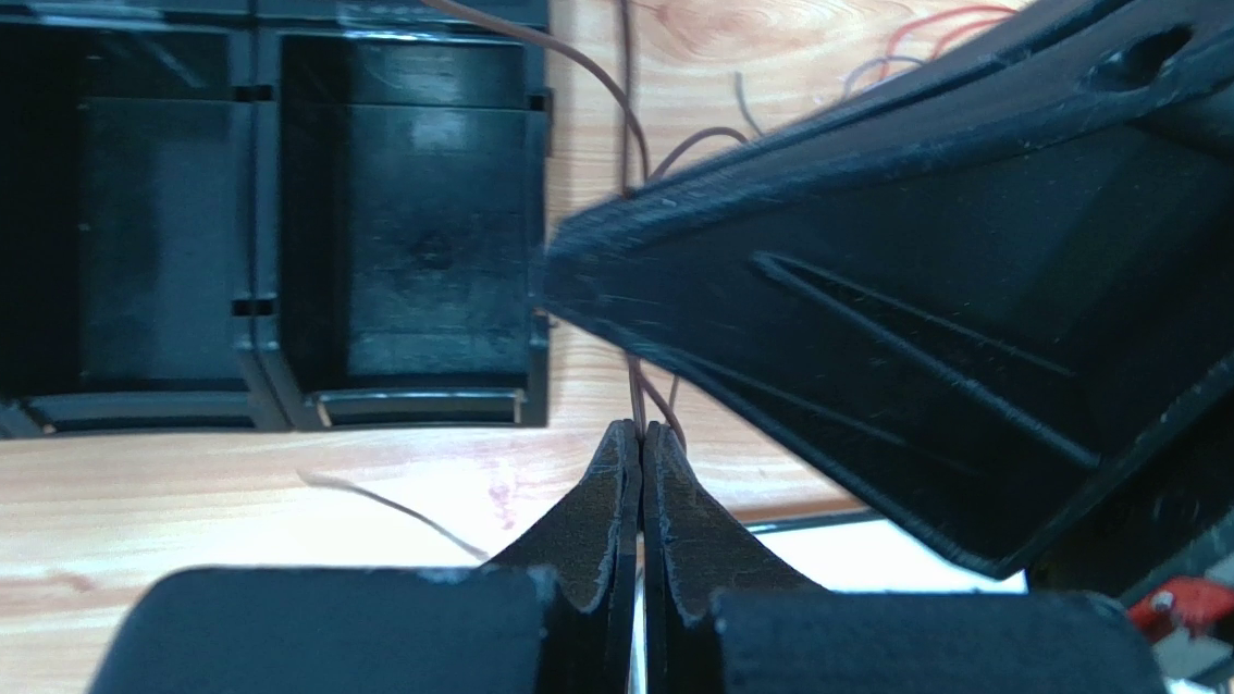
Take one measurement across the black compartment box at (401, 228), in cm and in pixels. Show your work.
True size: about 17.4 cm
Edge pixels: (401, 35), (401, 423)
Apparent size = 423 - 35 = 388 px
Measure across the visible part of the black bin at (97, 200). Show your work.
True size: about 17.2 cm
Edge pixels: (106, 29), (116, 428)
Apparent size = sqrt((116 - 106)^2 + (428 - 29)^2) = 399 px
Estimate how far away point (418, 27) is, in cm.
29.6
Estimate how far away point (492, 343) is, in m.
0.376
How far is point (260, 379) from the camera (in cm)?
30.1
